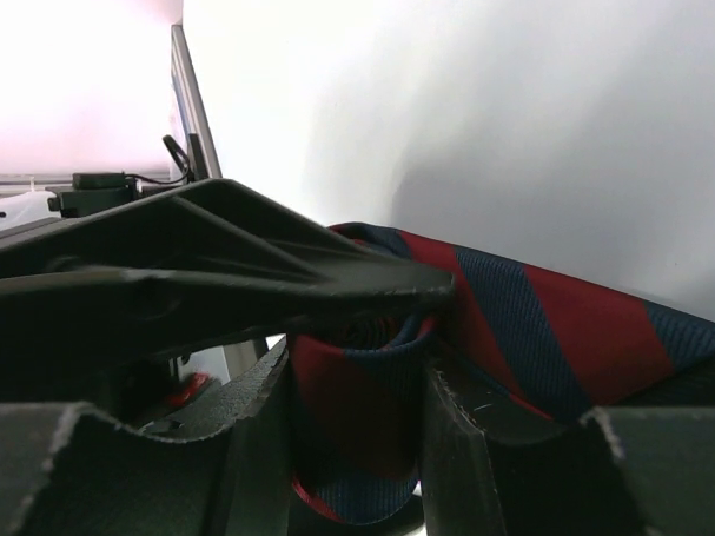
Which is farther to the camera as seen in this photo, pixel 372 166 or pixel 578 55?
pixel 372 166

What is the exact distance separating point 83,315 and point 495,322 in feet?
0.32

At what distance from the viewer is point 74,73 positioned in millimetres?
592

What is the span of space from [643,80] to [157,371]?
0.478 feet

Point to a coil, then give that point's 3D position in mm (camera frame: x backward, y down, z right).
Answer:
(355, 415), at (-113, 37, -1)

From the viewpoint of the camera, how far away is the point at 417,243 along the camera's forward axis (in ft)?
0.47

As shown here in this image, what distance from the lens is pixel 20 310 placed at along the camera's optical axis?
0.08m

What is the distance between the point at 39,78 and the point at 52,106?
4.0 centimetres

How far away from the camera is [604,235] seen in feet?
0.36

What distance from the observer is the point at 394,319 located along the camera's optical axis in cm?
12.3

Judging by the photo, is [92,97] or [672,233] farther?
[92,97]

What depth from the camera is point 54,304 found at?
0.08m

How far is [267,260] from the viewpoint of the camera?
11.6 cm

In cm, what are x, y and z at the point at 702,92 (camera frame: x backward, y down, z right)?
(-8.9, -3.4, 6.7)

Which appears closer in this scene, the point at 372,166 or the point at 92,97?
the point at 372,166

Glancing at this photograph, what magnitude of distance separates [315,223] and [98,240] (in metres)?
0.06

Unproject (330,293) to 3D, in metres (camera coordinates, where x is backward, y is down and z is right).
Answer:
(-0.112, 0.006, -0.007)

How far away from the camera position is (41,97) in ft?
1.99
